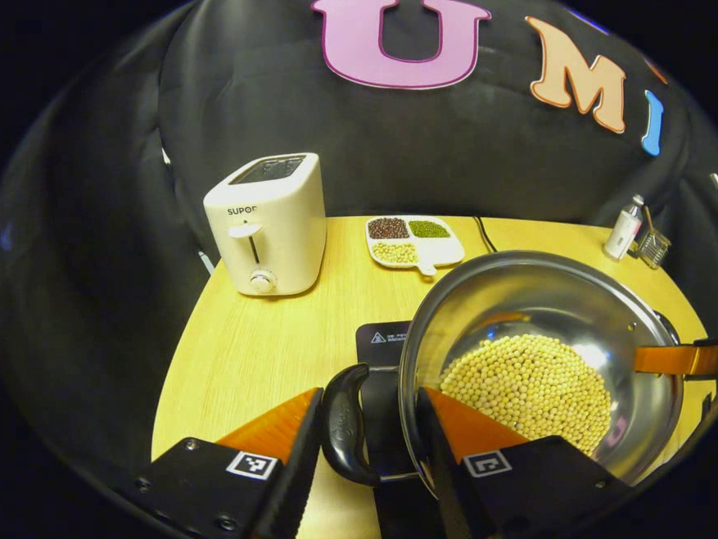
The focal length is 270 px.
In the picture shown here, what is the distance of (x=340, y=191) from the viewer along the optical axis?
0.50 m

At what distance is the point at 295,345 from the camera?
278 mm

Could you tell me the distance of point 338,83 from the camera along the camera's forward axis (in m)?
0.34

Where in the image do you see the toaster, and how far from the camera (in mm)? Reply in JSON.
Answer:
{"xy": [269, 223], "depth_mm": 254}

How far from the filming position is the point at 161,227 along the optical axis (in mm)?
437

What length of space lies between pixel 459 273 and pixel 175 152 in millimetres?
573

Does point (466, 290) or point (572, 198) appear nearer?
point (466, 290)

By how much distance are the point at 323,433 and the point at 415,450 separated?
0.04m

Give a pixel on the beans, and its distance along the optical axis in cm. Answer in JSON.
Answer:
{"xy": [524, 387], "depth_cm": 16.0}

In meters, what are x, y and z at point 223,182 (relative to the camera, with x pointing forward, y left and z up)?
(0.284, 0.171, 0.126)

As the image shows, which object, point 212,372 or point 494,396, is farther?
point 212,372

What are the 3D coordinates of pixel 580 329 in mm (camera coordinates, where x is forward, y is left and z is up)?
(185, -219, -65)

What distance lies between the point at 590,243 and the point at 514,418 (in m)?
0.60

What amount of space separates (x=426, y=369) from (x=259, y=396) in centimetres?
17.4

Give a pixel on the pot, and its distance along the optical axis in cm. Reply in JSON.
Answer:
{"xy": [540, 301], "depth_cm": 20.2}

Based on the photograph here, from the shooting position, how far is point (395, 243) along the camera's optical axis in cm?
41.9

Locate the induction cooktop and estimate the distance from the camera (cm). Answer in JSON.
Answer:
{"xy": [381, 342], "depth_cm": 22.5}

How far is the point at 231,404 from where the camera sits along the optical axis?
21.2 cm

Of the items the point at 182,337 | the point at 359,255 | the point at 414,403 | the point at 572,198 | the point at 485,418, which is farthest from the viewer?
the point at 572,198

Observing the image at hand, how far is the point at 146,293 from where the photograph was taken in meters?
0.41

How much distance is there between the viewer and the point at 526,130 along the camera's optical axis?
375mm
